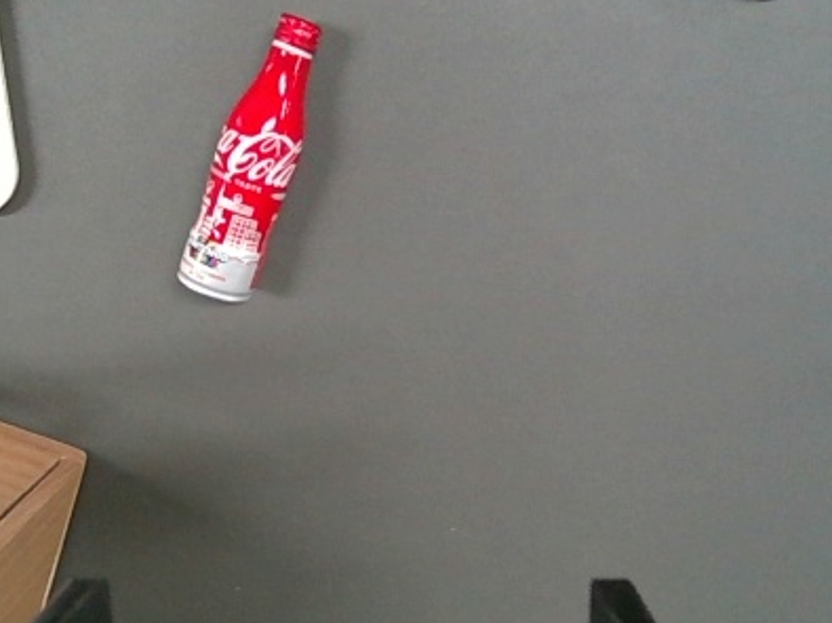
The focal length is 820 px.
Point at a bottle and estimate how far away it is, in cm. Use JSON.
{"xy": [260, 148], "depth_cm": 50.8}
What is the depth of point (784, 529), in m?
0.623
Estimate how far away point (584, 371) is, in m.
0.593
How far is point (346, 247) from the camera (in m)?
0.573
